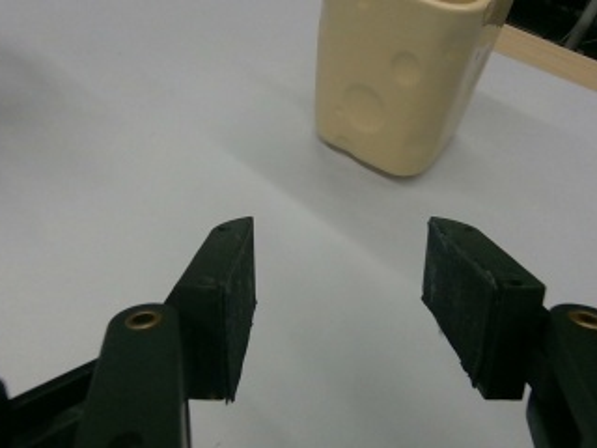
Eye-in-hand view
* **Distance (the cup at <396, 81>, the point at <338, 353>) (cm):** 13.4
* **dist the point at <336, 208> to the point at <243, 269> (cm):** 16.0
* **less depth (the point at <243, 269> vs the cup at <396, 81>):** point at <243, 269>
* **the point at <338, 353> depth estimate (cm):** 18.9
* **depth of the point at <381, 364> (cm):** 18.6
